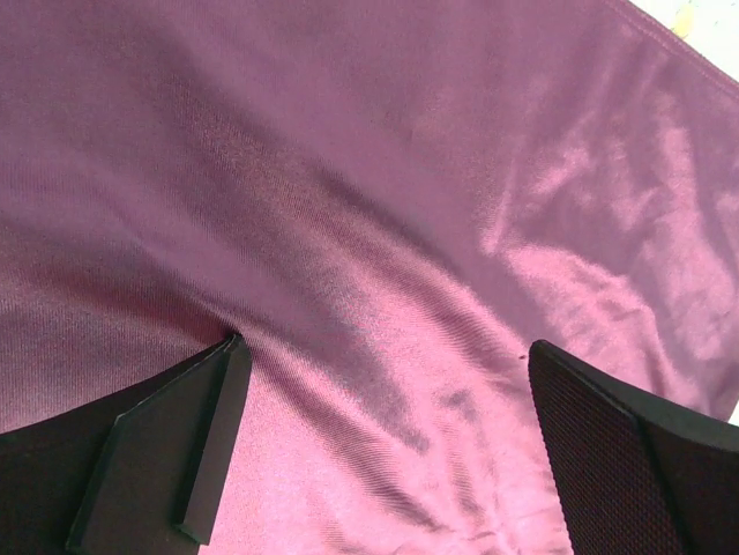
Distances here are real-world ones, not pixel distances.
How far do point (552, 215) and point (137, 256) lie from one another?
151 millimetres

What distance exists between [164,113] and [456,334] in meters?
0.12

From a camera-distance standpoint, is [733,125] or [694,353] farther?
[694,353]

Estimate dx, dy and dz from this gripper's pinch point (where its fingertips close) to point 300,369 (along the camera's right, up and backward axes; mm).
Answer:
(-27, -10, -15)

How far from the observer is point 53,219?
121mm

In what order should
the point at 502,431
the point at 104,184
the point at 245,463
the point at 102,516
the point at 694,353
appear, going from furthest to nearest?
1. the point at 694,353
2. the point at 502,431
3. the point at 245,463
4. the point at 104,184
5. the point at 102,516

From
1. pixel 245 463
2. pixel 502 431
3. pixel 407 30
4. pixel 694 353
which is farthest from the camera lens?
pixel 694 353

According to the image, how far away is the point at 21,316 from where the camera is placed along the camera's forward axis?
124mm

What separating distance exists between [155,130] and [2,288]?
52mm

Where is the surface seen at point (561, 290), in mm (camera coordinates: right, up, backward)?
(85, -6, -216)

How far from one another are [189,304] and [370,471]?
0.10m

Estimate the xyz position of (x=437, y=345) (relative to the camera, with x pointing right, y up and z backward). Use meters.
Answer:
(0.026, -0.026, -0.189)

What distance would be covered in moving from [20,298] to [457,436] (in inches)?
6.42

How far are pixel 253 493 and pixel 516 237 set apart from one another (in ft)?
0.44

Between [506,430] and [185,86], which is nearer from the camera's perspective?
[185,86]

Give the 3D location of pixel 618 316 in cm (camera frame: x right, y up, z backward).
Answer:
(12.5, -1.9, -24.3)

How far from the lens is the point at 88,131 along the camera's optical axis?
118 mm

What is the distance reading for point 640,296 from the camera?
24.6cm

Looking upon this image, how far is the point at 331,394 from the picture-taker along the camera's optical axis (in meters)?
0.17

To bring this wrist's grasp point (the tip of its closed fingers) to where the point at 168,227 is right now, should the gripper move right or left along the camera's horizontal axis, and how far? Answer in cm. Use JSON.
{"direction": "left", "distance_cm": 5.8}

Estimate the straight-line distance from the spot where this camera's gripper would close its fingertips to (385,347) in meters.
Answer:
0.03

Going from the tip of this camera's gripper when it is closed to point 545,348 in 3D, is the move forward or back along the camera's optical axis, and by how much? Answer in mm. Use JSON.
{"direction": "back", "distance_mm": 19}

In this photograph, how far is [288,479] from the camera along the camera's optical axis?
0.18 m

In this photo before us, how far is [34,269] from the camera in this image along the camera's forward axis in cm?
12.2

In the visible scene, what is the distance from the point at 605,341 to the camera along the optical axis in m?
0.24

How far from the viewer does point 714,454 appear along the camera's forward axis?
0.06 metres

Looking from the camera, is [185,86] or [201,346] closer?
[185,86]
